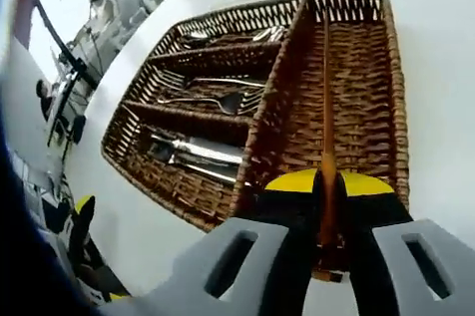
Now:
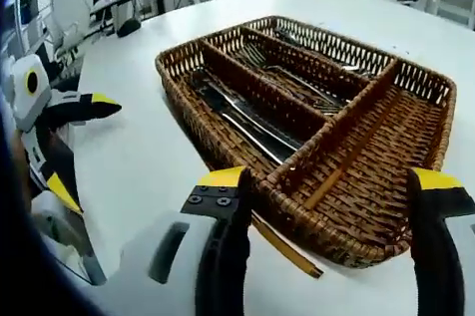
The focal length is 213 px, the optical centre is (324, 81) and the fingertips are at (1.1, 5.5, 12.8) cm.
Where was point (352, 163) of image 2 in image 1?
[309, 146]
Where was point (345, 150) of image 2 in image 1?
[295, 134]
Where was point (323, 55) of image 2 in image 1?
[234, 34]
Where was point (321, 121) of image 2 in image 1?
[244, 125]
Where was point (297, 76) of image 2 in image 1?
[218, 75]
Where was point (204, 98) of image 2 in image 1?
[154, 157]
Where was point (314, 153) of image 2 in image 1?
[260, 158]
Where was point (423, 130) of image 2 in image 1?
[372, 60]
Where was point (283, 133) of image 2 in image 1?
[229, 150]
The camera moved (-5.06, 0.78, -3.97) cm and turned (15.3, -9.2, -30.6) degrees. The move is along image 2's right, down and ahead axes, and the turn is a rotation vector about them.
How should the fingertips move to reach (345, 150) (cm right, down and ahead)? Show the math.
Match in image 1: (295, 134)
Lens distortion: small
Without the rotation = (295, 134) rotated by (-15.3, 9.2, 30.6) degrees = (286, 180)
Shift in x = 286 - 345 = -59 px
Pixels from centre = 286 - 324 = -38 px
Depth = (focal length * move right - pixels from centre * move ahead) / shift = (213 * (-5.06) - (-38) * (-3.97)) / (-59) = (-1077.78 - 150.86) / (-59) = -1228.64 / (-59) = 20.8 cm
Right of the camera ≈ 2.1 cm
Down from the camera ≈ 7.0 cm
Offset = (right, down, depth) - fingertips = (2.1, 7.0, 20.8) - (1.1, 5.5, 12.8) = (1.0, 1.5, 8.0) cm
Between the fingers? no
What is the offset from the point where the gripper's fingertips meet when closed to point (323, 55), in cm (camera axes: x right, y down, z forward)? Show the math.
Match in image 1: (234, 34)
Lens distortion: too large to triangulate
Depth ≈ 36.0 cm
Right of the camera = (x - centre x) * depth / focal length = (323 - 324) * 36.0 / 213 = -0.2 cm
Down from the camera = (y - centre y) * depth / focal length = (55 - 81) * 36.0 / 213 = -4.4 cm
Offset = (right, down, depth) - fingertips = (-0.2, -4.4, 36.0) - (1.1, 5.5, 12.8) = (-1.3, -9.9, 23.2) cm
Between the fingers? no
